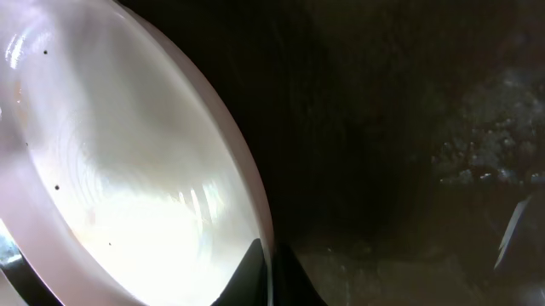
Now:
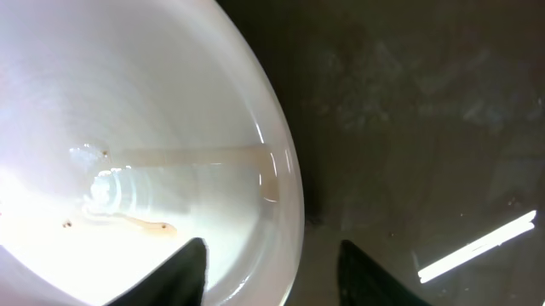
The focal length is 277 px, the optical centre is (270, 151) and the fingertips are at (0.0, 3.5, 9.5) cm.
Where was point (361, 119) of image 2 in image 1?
[466, 173]
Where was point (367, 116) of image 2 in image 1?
[474, 171]
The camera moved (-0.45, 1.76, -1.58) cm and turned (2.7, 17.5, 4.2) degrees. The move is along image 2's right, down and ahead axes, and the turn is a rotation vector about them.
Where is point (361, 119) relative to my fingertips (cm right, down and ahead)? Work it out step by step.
Same point in image 1: (466, 173)
Lens distortion: small
With the camera's turn undone = (466, 173) rotated by (-2.7, -17.5, -4.2) degrees = (361, 173)
Disparity in y = 173 - 119 = 54 px
Pixels from centre = 173 - 151 = 22 px
Depth = (focal length × move down - pixels from centre × move ahead) / disparity = (277 × 1.76 - 22 × (-1.58)) / 54 = (487.52 - (-34.76)) / 54 = 522.28 / 54 = 9.7 cm
Right of the camera = (x - centre x) × depth / focal length = (361 - 270) × 9.7 / 277 = 3.2 cm
Down from the camera = (y - centre y) × depth / focal length = (119 - 151) × 9.7 / 277 = -1.1 cm
From the fingertips = (right, down, depth) - fingertips = (3.2, -1.1, 9.7) - (0.0, 3.5, 9.5) = (3.2, -4.6, 0.2) cm
Would the fingertips close on that exact spot? no
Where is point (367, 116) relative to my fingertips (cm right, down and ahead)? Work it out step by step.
Same point in image 1: (474, 171)
Lens distortion: small
With the camera's turn undone = (474, 171) rotated by (-2.7, -17.5, -4.2) degrees = (366, 170)
Disparity in y = 170 - 116 = 54 px
Pixels from centre = 170 - 151 = 19 px
Depth = (focal length × move down - pixels from centre × move ahead) / disparity = (277 × 1.76 - 19 × (-1.58)) / 54 = (487.52 - (-30.02)) / 54 = 517.54 / 54 = 9.6 cm
Right of the camera = (x - centre x) × depth / focal length = (367 - 270) × 9.6 / 277 = 3.4 cm
Down from the camera = (y - centre y) × depth / focal length = (116 - 151) × 9.6 / 277 = -1.2 cm
From the fingertips = (right, down, depth) - fingertips = (3.4, -1.2, 9.6) - (0.0, 3.5, 9.5) = (3.4, -4.7, 0.1) cm
Would the fingertips close on that exact spot? no
